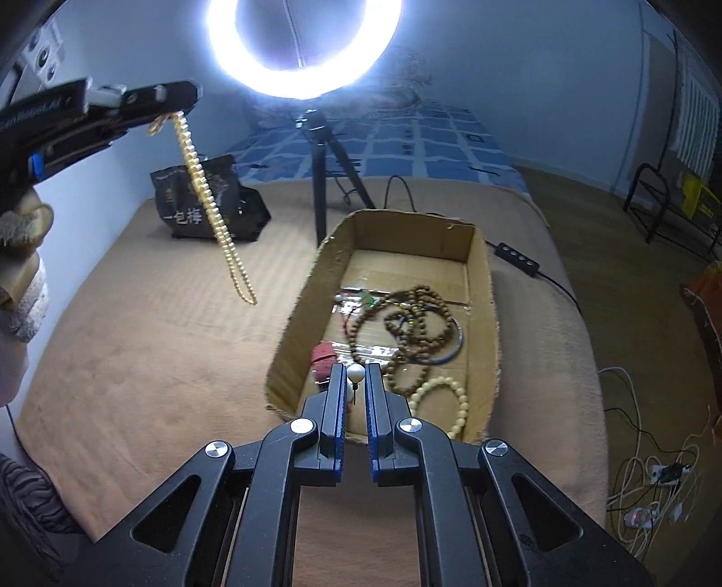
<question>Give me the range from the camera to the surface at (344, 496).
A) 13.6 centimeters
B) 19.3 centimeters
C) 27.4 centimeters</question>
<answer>B)</answer>
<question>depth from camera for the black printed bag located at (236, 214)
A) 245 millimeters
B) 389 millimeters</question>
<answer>B)</answer>
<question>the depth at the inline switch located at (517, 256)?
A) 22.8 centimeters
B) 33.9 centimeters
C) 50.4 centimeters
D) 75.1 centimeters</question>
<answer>B)</answer>
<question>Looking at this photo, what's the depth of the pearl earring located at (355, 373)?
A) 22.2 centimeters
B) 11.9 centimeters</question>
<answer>B)</answer>
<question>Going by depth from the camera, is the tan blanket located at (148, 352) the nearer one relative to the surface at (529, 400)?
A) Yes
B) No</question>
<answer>B)</answer>
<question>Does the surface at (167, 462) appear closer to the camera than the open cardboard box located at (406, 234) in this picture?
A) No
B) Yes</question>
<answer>B)</answer>
